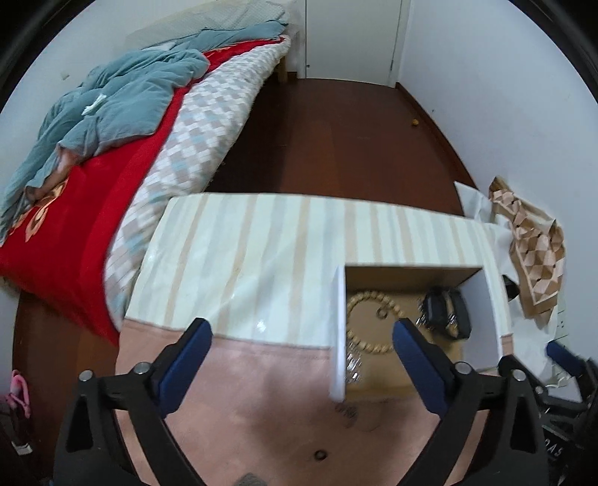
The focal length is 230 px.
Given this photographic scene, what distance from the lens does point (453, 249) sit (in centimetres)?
28.7

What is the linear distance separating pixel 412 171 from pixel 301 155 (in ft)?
1.865

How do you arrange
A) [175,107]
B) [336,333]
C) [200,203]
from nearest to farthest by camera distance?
[336,333] < [200,203] < [175,107]

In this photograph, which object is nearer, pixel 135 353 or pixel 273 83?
pixel 135 353

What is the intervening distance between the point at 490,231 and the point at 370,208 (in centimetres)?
24.4

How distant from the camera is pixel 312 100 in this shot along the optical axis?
137.4 cm

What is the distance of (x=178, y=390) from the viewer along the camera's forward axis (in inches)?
2.66

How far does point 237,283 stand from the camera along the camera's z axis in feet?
0.856

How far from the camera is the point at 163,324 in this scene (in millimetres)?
234

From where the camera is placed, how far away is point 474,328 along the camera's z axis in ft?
0.648

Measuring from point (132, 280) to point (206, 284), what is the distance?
0.120 m

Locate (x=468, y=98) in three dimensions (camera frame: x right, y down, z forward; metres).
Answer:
(0.895, -0.826, 0.758)

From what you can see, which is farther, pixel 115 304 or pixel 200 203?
pixel 200 203

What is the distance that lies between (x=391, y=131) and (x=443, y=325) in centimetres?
134.9

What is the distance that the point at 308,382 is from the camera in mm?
211

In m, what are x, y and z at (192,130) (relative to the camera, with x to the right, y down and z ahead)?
(-0.234, -0.267, 0.405)

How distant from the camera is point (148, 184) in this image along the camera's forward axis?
0.312 metres

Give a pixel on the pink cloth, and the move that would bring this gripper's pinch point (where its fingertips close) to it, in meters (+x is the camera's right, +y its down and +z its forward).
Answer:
(262,393), offset (-0.040, 0.110, 0.073)
